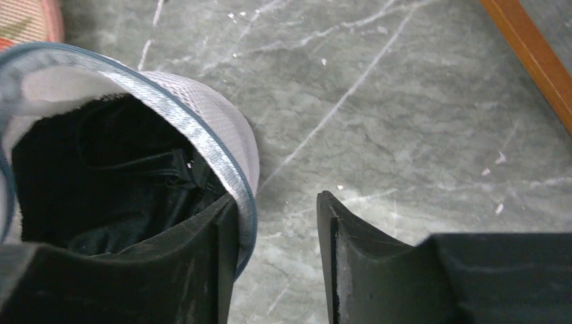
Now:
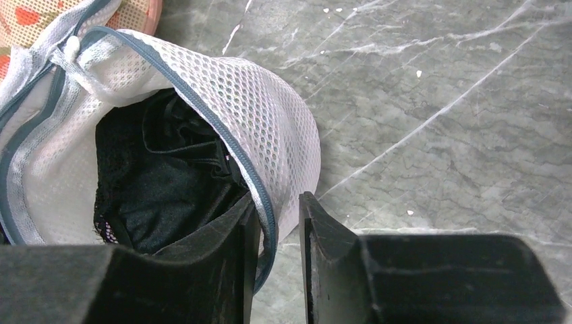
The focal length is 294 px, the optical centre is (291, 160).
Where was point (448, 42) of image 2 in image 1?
[343, 30]
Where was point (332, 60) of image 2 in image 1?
[245, 61]
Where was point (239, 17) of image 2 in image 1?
[149, 33]
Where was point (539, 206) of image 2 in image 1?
[441, 159]
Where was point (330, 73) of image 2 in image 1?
[245, 74]
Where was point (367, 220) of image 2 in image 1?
[304, 202]
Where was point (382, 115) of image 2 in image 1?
[299, 104]
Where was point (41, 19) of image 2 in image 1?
out of view
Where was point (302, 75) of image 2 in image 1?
[220, 79]
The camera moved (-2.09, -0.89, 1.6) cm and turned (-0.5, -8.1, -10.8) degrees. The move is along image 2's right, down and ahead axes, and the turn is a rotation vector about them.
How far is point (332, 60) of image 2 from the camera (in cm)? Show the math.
Same point in image 1: (245, 61)
Lens distortion: small
Without the rotation = (245, 61) rotated by (0.5, 8.1, 10.8) degrees = (306, 56)
Shift in x = 306 − 332 = -26 px
Pixels from centre = 306 − 291 = 15 px
Depth = (focal length × move right − pixels from centre × move ahead) / shift = (294 × (-2.09) − 15 × 1.6) / (-26) = (-614.46 − 24) / (-26) = -638.46 / (-26) = 24.6 cm
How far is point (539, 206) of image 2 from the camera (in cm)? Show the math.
Same point in image 1: (441, 159)
Lens distortion: small
Without the rotation = (441, 159) rotated by (0.5, 8.1, 10.8) degrees = (495, 191)
Shift in x = 495 − 539 = -44 px
Pixels from centre = 495 − 291 = 204 px
Depth = (focal length × move right − pixels from centre × move ahead) / shift = (294 × (-2.09) − 204 × 1.6) / (-44) = (-614.46 − 326.4) / (-44) = -940.86 / (-44) = 21.4 cm
